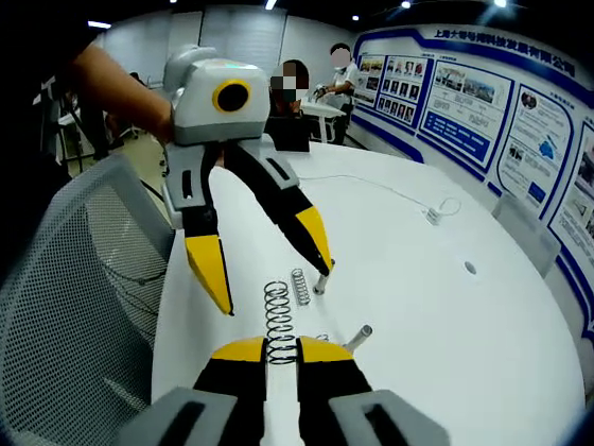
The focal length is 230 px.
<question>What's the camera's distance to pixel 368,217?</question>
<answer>0.468m.</answer>
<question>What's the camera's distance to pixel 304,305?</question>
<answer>0.268m.</answer>
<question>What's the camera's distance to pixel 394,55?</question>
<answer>2.589m.</answer>
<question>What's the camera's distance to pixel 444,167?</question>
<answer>2.152m.</answer>
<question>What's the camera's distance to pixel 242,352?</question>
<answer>0.081m.</answer>
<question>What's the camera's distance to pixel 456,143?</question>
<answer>1.916m.</answer>
